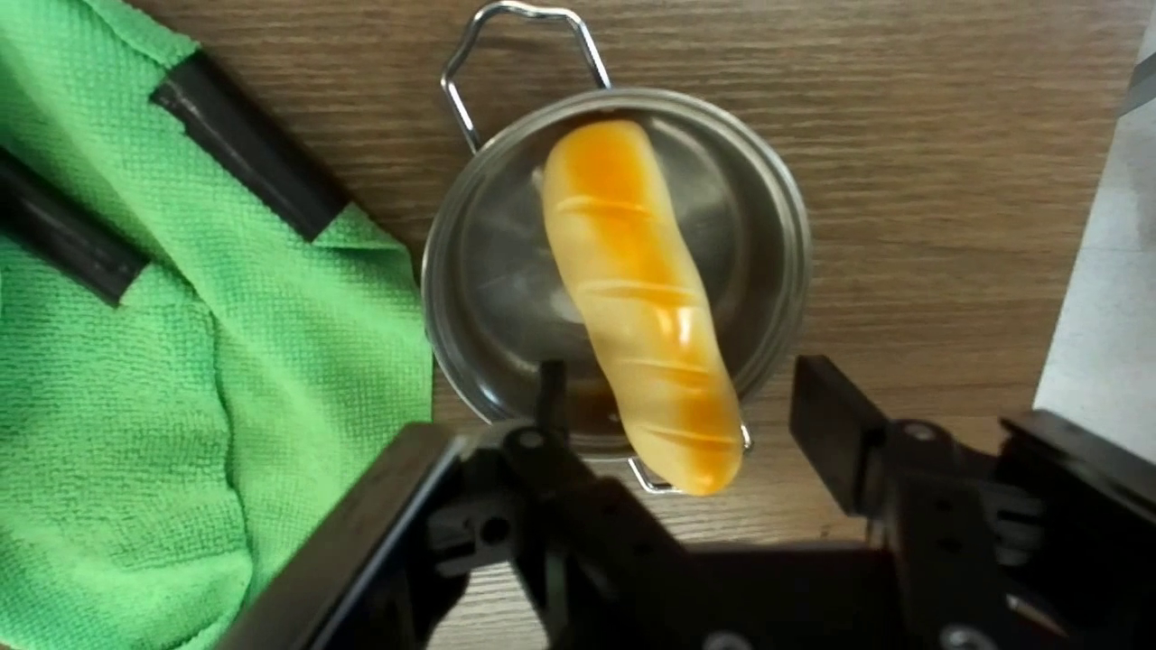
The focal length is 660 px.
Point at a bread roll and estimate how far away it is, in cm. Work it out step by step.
Position in the image: (637, 289)
Edge pixels: (576, 130), (710, 495)
Apparent size = √((710 - 576)² + (495 - 130)²) = 389 px
Physical size ≈ 9.7 cm
Depth = focal length · physical size / apparent size = 660 · 9.7 / 389 = 16.5 cm
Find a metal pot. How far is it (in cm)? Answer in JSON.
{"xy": [496, 272], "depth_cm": 19.1}
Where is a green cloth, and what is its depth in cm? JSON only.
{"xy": [306, 360], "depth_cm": 18.9}
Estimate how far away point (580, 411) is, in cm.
19.6
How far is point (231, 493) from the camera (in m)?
0.210
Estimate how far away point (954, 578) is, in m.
0.079
